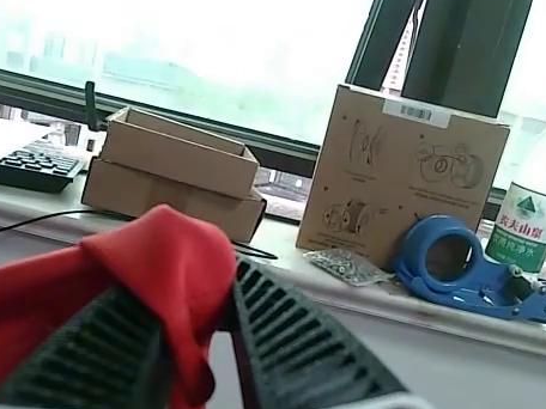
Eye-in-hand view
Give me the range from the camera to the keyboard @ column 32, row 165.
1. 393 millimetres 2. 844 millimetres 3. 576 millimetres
3
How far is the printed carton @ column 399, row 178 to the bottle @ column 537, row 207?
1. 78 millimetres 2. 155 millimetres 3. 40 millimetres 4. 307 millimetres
2
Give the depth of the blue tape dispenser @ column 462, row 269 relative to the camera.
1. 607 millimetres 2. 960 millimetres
1
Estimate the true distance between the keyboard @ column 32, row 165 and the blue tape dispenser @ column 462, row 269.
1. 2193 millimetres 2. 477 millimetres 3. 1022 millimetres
2
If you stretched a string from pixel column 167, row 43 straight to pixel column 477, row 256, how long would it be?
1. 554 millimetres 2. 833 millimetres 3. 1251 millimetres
1
